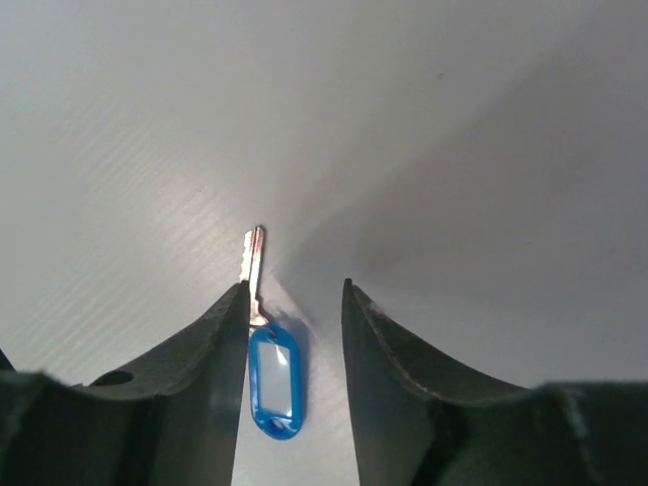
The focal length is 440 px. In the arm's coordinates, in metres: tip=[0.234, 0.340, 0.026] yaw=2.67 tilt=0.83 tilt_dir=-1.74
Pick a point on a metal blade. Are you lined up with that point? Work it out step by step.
Metal blade: pixel (251, 265)
Going straight down, the gripper lands at: (308, 283)
Gap right in the image ~ -0.023 m
Gap up in the image ~ 0.005 m
Image right, in the arm's axes = (cos(yaw), sin(yaw)) = (cos(2.67), sin(2.67)) = (-0.891, 0.454)
Image up, in the arm's axes = (-sin(yaw), cos(yaw)) = (-0.454, -0.891)
Move = gap right * image right + gap up * image up = -0.023 * (-0.891, 0.454) + 0.005 * (-0.454, -0.891) = (0.018, -0.015) m
Target = tip + move = (0.234, 0.340) + (0.018, -0.015) = (0.252, 0.325) m
Distance to move = sqrt(0.018**2 + (-0.015)**2) = 0.023 m
Lined up (within 0.02 m)? 0.023 >= 0.02, so no
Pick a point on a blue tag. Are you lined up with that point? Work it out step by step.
Blue tag: pixel (274, 380)
Going straight down, the gripper lands at: (308, 283)
Gap right in the image ~ -0.014 m
Gap up in the image ~ -0.041 m
Image right, in the arm's axes = (cos(yaw), sin(yaw)) = (cos(2.67), sin(2.67)) = (-0.891, 0.454)
Image up, in the arm's axes = (-sin(yaw), cos(yaw)) = (-0.454, -0.891)
Move = gap right * image right + gap up * image up = -0.014 * (-0.891, 0.454) + (-0.041) * (-0.454, -0.891) = (0.031, 0.030) m
Target = tip + move = (0.234, 0.340) + (0.031, 0.030) = (0.265, 0.370) m
Distance to move = sqrt(0.031**2 + 0.030**2) = 0.043 m
Lined up (within 0.02 m)? 0.043 >= 0.02, so no
